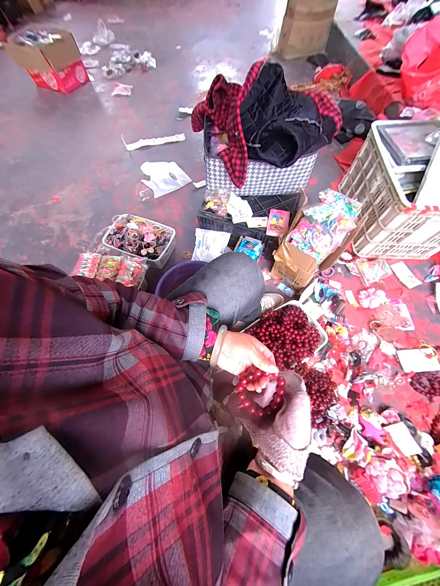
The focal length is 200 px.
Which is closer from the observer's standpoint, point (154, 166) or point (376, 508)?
point (376, 508)

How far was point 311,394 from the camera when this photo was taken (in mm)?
664

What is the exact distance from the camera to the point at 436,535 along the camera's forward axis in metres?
0.51

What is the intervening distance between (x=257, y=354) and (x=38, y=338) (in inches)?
11.24

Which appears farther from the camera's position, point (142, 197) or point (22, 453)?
point (142, 197)

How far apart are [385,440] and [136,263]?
1079 mm

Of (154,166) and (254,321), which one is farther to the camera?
(154,166)

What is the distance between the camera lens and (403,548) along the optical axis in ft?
1.79

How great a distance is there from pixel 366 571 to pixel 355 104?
1888mm

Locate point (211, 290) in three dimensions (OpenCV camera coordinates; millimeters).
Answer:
(-16, -4, 396)

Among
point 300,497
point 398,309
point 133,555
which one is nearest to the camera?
point 133,555

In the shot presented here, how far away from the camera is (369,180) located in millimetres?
882

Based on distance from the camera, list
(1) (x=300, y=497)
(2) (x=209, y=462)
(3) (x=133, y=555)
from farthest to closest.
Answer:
(1) (x=300, y=497) > (2) (x=209, y=462) > (3) (x=133, y=555)

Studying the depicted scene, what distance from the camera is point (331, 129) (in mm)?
684

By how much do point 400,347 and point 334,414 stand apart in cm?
40.0

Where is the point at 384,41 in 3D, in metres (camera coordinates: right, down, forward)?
(1.205, -1.842, 1.485)

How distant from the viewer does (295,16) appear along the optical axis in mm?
1520

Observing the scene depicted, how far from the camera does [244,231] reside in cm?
85.9

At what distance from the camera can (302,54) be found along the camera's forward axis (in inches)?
67.65

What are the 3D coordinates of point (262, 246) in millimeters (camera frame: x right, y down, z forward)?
(178, -198, 860)

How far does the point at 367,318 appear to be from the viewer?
837 millimetres

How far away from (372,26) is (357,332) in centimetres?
236.4

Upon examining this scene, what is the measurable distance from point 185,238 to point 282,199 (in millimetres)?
492
